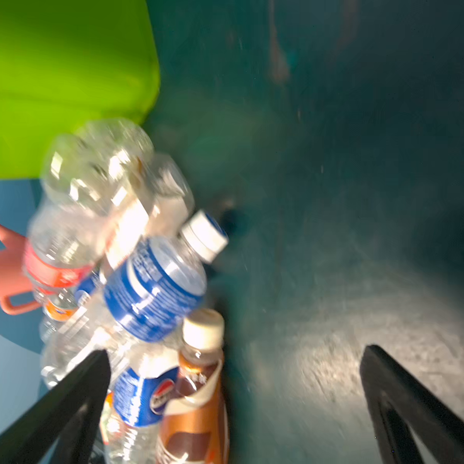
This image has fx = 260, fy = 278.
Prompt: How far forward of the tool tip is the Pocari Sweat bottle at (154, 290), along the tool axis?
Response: Roughly 68 mm.

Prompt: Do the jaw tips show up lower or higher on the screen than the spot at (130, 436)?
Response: Higher.

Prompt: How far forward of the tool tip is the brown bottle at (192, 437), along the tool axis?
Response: Roughly 35 mm.

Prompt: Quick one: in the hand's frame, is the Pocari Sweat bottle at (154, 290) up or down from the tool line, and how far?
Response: 30 mm down.

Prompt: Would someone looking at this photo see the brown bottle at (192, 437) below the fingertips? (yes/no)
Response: Yes.

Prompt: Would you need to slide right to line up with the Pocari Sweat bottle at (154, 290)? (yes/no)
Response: No.

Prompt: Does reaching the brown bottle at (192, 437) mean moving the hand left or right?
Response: Left.

